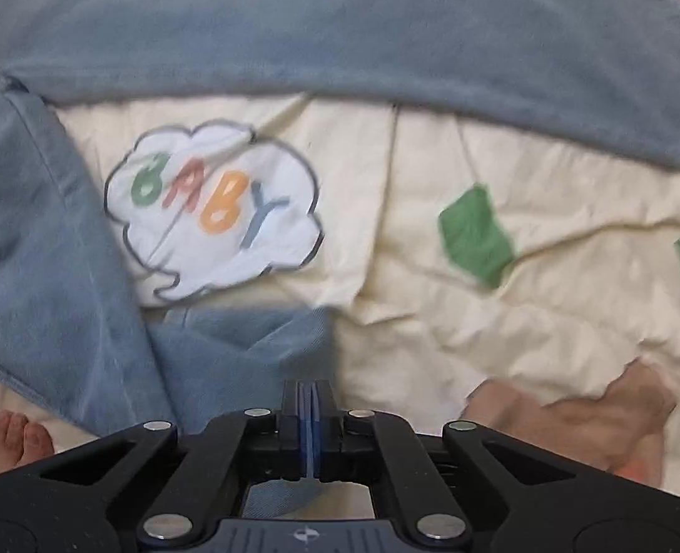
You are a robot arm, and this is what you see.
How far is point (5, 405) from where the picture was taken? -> Looks like 12.7 inches.
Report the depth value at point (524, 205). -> Point (524, 205) sits about 12.6 inches away.
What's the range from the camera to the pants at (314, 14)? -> Its depth is about 13.5 inches.
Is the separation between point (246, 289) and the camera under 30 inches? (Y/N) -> Y
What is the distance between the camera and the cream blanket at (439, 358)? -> The depth is 12.1 inches.
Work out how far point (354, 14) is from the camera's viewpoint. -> Looks like 13.4 inches.
